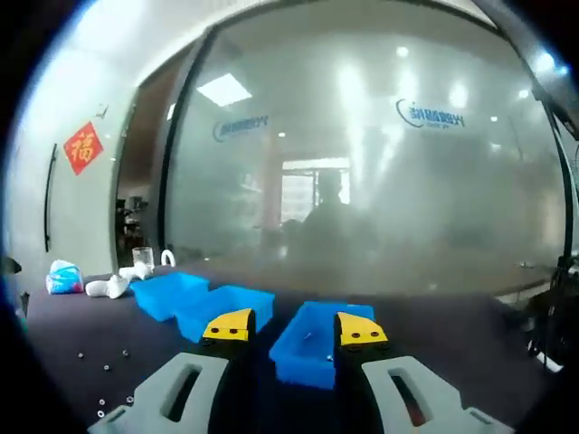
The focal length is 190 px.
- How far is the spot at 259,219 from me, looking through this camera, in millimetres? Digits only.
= 577
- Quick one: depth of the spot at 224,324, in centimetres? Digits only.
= 8.4
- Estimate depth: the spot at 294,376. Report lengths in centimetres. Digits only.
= 17.1
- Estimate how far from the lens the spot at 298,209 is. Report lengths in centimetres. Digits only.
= 53.8
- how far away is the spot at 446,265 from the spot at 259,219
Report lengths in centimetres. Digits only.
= 57.7
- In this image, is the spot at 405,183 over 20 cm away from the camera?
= Yes.
